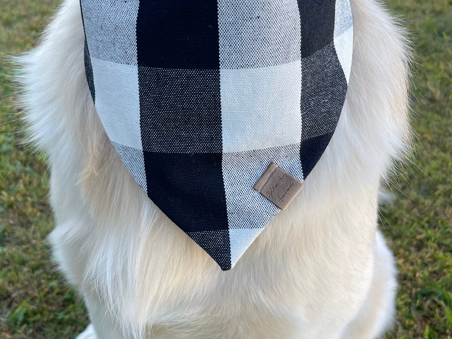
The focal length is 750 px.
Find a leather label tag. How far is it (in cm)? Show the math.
Pixel: (278, 186)
Opposite edges: (260, 176), (295, 195)
Size in pixels = √((295 − 260)² + (195 − 176)²) = 40 px
True size ≈ 2.2 cm
Distance = focal length × true size / size in pixels = 750 × 2.2 / 40 = 41.3 cm
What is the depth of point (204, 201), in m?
0.43
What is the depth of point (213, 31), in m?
0.39
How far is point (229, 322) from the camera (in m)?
0.45
